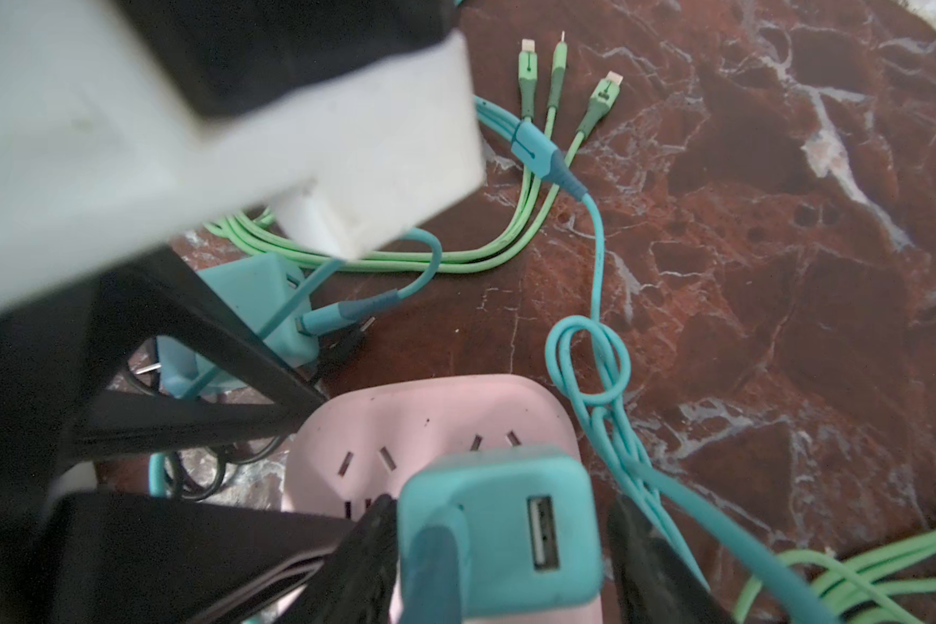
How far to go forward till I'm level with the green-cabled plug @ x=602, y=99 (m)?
about 0.135 metres

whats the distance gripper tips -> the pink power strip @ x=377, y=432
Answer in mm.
about 48 millimetres

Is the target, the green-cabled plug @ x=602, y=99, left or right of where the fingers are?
right

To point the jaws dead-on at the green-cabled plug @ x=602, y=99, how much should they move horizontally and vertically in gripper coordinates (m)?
right 0.053 metres, up 0.091 metres

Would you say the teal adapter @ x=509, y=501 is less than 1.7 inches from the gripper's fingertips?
yes

